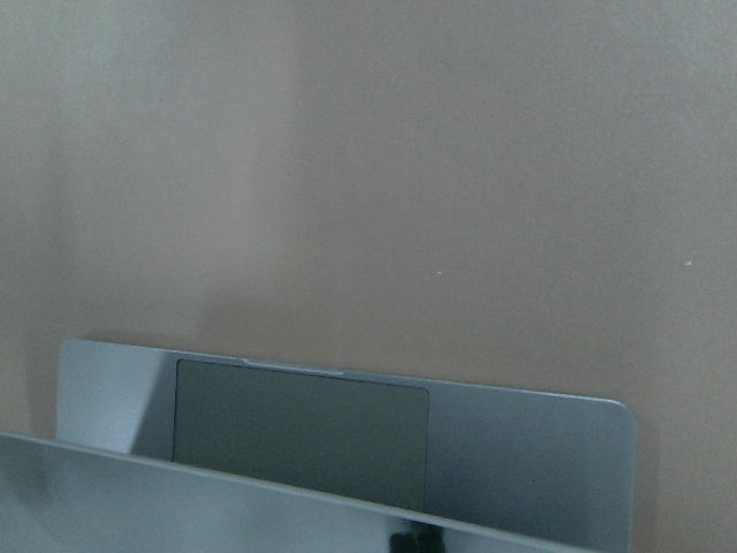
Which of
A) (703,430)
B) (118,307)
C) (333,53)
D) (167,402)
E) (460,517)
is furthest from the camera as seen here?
(118,307)

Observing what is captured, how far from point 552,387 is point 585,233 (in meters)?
0.068

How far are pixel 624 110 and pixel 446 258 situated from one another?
0.097 meters

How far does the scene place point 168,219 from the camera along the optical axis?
0.294m

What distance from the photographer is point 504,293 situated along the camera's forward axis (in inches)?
9.33

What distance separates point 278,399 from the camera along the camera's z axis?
0.264 meters

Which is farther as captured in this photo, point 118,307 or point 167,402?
point 118,307

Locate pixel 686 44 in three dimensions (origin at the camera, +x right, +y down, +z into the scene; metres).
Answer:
(0.128, -0.093, 0.215)

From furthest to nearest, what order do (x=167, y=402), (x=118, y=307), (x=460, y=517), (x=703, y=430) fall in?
(x=118, y=307) > (x=167, y=402) > (x=460, y=517) > (x=703, y=430)

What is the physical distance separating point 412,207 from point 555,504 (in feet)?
0.467

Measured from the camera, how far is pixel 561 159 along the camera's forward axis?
0.754 feet

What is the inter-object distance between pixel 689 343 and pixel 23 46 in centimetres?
40.2

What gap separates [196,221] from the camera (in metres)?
0.289

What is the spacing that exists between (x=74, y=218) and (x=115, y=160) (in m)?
0.045

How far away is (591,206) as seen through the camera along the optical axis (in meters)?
0.226

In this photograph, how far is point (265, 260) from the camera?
0.275 m

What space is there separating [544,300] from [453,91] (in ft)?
0.339

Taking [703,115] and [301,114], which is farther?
[301,114]

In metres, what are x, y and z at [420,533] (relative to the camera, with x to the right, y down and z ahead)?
(0.018, 0.091, 0.187)

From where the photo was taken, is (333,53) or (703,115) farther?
(333,53)

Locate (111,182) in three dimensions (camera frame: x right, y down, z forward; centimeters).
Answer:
(-14.9, -5.3, 30.7)

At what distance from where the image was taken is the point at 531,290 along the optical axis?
23.3 centimetres

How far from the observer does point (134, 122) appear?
30.3cm
